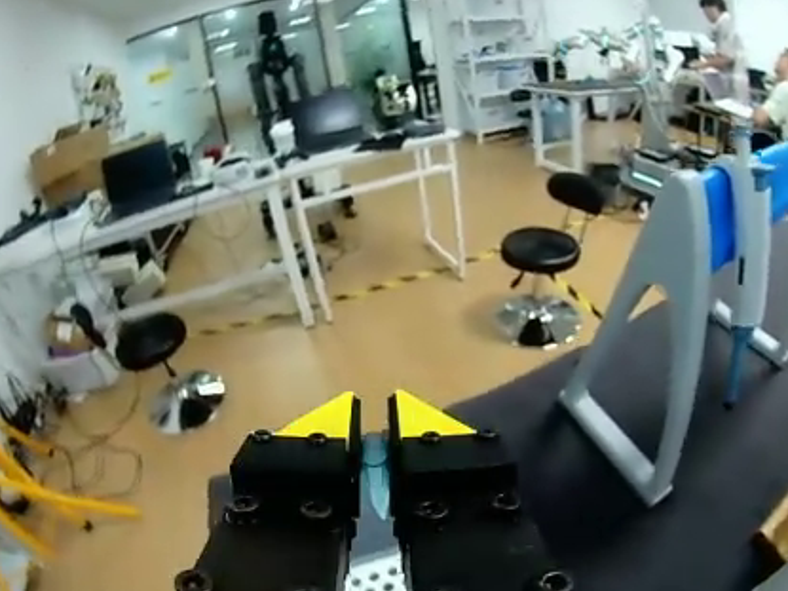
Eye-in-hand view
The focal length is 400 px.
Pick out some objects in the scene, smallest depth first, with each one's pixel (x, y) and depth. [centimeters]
- black round stool: [187, 403], 145.7 cm
- cardboard box: [63, 337], 148.7 cm
- black round stool: [536, 318], 159.1 cm
- black computer monitor: [141, 177], 160.6 cm
- black computer monitor: [329, 120], 197.6 cm
- cardboard box: [63, 170], 212.8 cm
- white desk: [578, 94], 256.0 cm
- black humanoid robot: [274, 101], 284.8 cm

